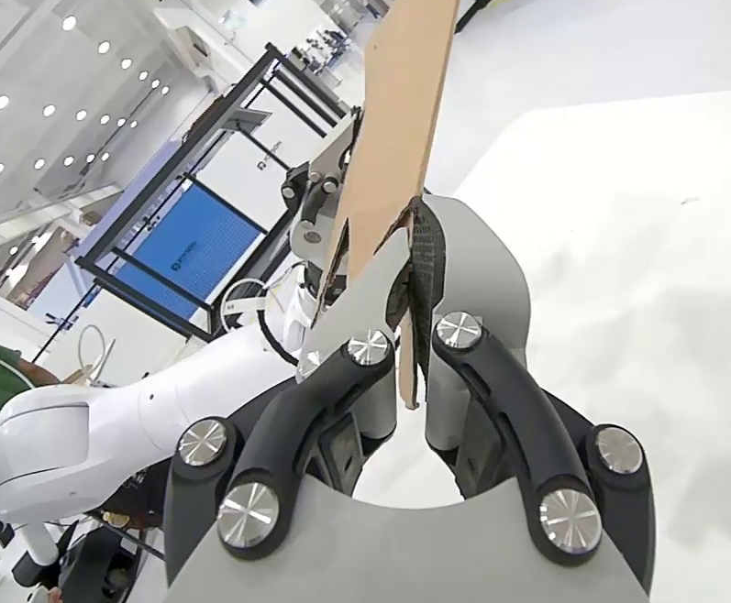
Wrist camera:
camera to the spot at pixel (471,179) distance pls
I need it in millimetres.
662 mm.
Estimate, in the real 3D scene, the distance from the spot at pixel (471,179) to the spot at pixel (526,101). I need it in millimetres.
1780 mm.
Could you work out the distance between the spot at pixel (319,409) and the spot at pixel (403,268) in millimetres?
40 mm.
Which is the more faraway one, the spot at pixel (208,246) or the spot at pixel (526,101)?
The spot at pixel (208,246).
